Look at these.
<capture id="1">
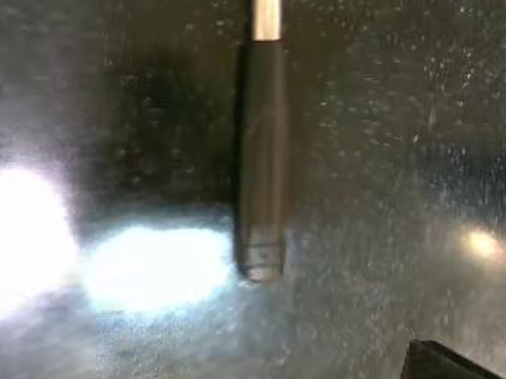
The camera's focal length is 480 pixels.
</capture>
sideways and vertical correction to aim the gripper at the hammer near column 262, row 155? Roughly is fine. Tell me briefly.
2 cm right and 1 cm up in the gripper's frame.

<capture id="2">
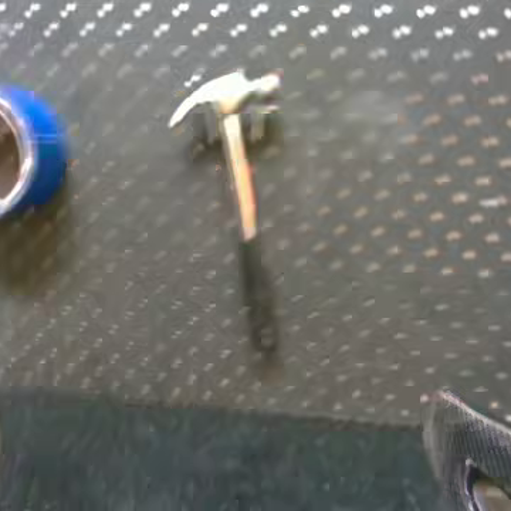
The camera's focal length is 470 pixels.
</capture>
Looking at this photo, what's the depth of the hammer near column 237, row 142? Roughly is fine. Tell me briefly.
Close to 31 cm.

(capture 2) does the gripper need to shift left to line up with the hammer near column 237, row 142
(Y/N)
N

